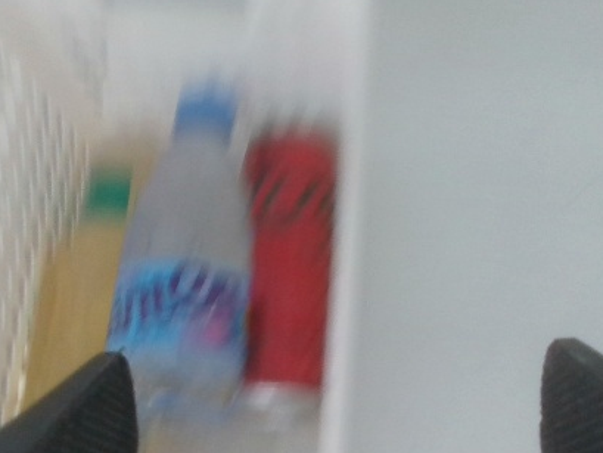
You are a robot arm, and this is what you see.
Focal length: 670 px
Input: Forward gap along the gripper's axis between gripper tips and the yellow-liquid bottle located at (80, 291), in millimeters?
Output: 228mm
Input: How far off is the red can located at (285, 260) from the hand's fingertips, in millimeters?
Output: 212mm
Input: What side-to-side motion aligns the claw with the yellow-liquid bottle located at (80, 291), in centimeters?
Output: 13.2cm to the left
